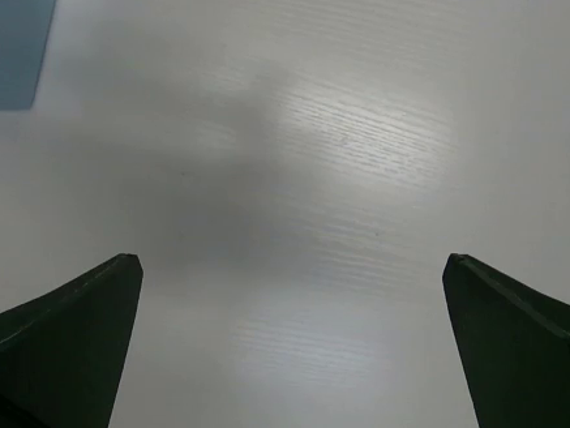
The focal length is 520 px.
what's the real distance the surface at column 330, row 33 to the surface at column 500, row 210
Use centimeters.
Around 14.6 cm.
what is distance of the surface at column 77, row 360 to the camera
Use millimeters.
Around 109 mm.
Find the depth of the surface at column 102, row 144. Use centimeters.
Around 28.6 cm.
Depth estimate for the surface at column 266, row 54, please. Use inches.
Around 11.1 in.
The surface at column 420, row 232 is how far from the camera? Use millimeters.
Around 305 mm.
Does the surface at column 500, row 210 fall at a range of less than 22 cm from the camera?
No.
